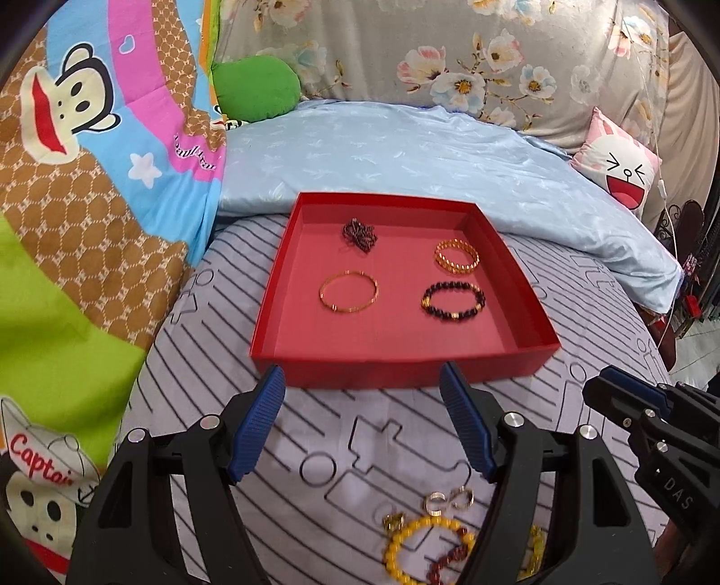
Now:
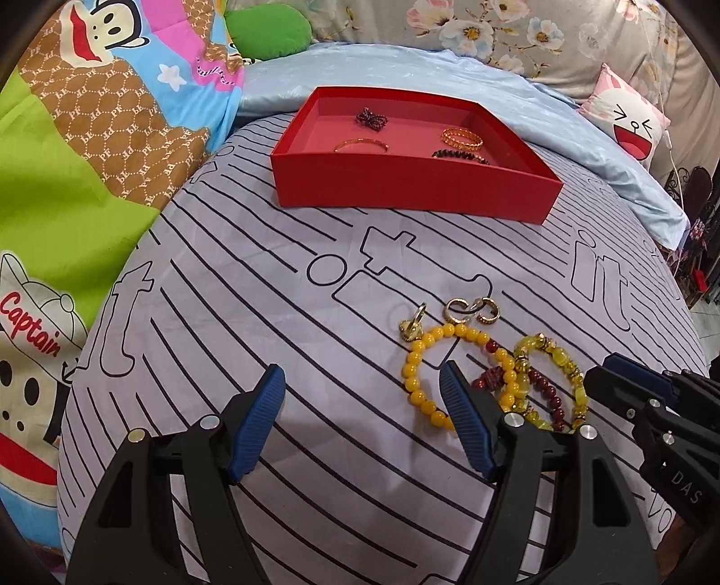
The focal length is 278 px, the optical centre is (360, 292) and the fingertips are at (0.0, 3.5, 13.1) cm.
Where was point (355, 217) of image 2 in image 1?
[343, 403]
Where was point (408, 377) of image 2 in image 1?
[389, 561]
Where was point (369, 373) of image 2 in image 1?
[358, 557]
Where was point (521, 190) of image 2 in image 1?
[514, 359]
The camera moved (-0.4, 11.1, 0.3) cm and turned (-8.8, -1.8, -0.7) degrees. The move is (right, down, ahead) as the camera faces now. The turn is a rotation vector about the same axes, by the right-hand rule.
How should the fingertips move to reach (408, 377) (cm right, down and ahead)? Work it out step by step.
Same point in image 1: (389, 561)
Lens distortion: too large to triangulate
Depth by eye ~ 13.5 cm
Right of the camera ~ 2.5 cm
Down from the camera ~ 4.3 cm
Offset = (right, down, depth) - fingertips = (2.5, 4.3, 13.5) - (0.0, 3.5, 13.1) = (2.5, 0.8, 0.4) cm
If I closed now, would that point be between the fingertips? maybe
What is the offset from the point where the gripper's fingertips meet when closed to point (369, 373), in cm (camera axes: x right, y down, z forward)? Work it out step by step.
Same point in image 1: (358, 557)
Lens distortion: too large to triangulate
Depth by eye ~ 13.9 cm
Right of the camera ~ 0.5 cm
Down from the camera ~ 4.2 cm
Offset = (right, down, depth) - fingertips = (0.5, 4.2, 13.9) - (0.0, 3.5, 13.1) = (0.5, 0.7, 0.8) cm
If I closed now, would that point be between the fingertips? maybe
